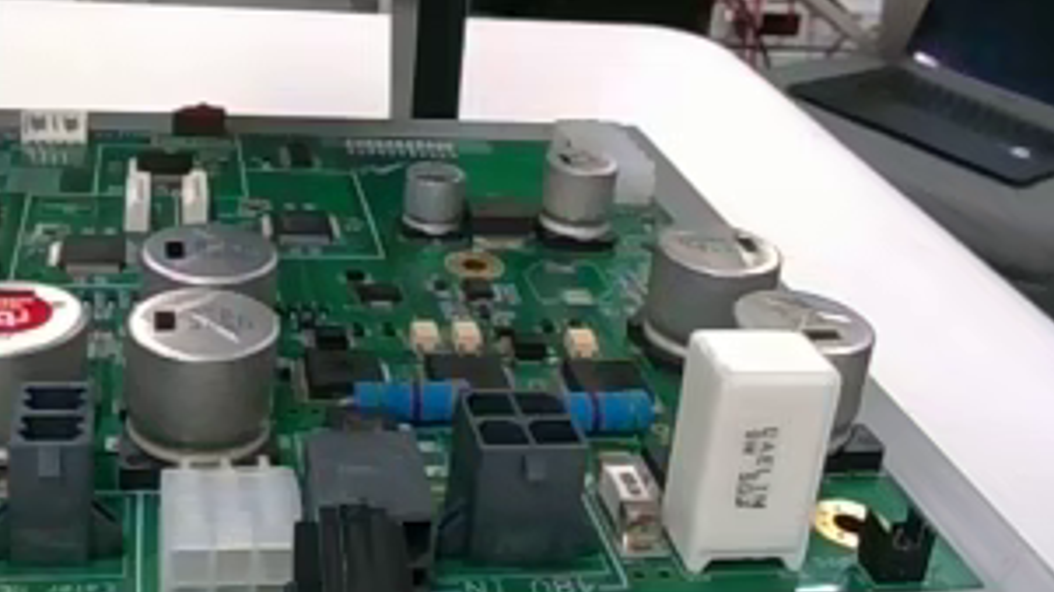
How wide do my fingers need to spread to hold the white block at (751, 450) in millimeters?

16 mm

Let me know the length of the white block at (751, 450). [millimeters]

25 mm

